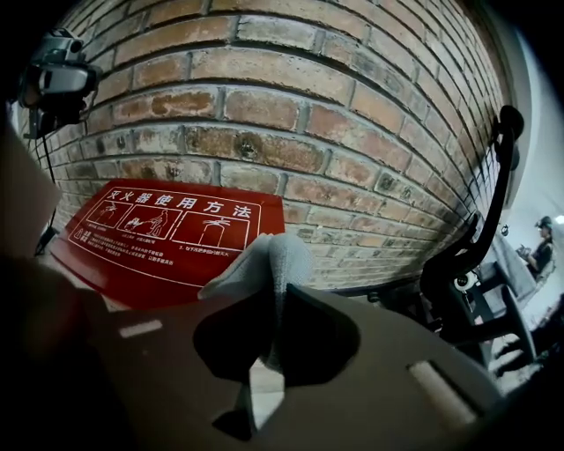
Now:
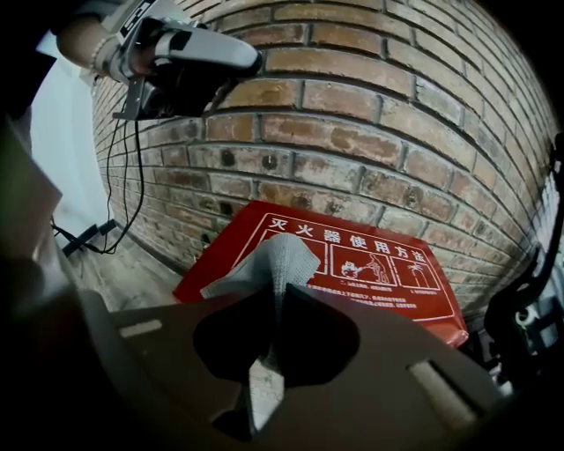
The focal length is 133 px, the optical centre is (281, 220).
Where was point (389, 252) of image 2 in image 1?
[192, 207]
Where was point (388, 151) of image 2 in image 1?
[202, 103]
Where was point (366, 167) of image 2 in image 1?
[185, 125]
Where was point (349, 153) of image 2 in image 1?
[168, 117]
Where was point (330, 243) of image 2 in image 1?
[135, 204]
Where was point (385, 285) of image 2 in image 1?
[151, 238]
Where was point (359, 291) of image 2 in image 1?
[126, 241]
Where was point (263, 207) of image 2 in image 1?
[115, 183]
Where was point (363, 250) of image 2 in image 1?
[160, 207]
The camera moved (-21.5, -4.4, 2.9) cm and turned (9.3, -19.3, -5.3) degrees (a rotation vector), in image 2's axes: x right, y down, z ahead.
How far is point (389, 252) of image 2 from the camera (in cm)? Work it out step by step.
Same point in image 1: (192, 207)
Lens distortion: too large to triangulate
Depth ≈ 15.9 cm
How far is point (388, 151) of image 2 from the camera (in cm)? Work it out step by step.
Same point in image 1: (202, 103)
Lens distortion: too large to triangulate
Depth ≈ 16.6 cm
